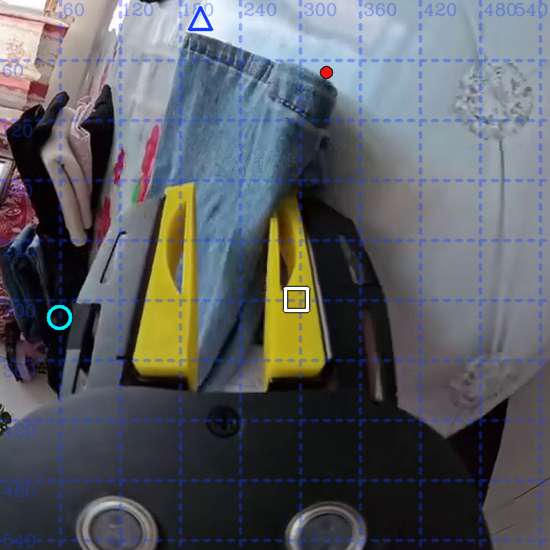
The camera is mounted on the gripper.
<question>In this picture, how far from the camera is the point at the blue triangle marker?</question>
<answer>0.268 metres.</answer>
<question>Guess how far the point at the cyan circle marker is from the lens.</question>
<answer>0.746 metres.</answer>
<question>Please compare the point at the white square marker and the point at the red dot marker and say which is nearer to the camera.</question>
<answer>The point at the white square marker.</answer>
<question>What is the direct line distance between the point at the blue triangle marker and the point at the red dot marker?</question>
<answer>0.262 metres.</answer>
